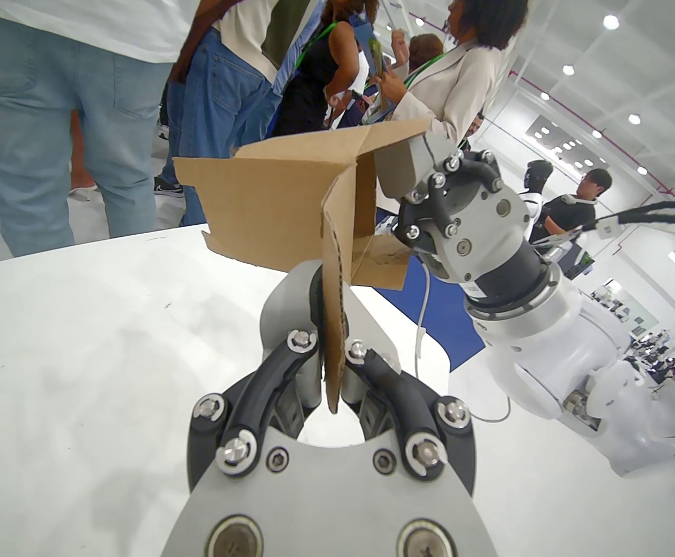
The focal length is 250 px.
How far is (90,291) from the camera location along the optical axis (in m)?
0.296

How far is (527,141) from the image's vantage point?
16.915ft

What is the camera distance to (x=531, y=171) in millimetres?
1857

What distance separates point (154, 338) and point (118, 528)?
0.182 metres

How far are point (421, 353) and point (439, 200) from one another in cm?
47.3

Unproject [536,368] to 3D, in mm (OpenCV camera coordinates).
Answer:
(165, 66, 192)

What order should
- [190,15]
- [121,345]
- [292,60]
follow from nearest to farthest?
[121,345]
[190,15]
[292,60]

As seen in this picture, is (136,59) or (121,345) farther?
(136,59)

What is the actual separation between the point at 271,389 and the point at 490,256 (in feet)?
0.546

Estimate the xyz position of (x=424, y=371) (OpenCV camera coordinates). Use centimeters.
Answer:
(20.0, 17.8, 52.0)

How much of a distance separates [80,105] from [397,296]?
1207mm

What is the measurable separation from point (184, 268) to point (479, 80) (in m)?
0.977

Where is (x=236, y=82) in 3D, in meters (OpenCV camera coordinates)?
(-0.342, -0.753, 0.900)

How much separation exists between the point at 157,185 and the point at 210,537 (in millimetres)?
2011

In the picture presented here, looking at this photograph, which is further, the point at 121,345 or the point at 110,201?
the point at 110,201

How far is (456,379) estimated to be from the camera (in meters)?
1.880

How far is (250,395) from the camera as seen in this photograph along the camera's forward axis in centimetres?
7.0

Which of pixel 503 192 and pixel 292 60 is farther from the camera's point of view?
pixel 292 60

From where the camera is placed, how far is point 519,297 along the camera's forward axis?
17.8cm

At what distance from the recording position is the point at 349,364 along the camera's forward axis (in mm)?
85

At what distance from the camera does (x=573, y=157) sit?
4.857 metres

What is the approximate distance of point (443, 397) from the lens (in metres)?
0.074

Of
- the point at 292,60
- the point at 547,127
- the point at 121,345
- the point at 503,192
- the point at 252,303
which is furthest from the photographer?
the point at 547,127
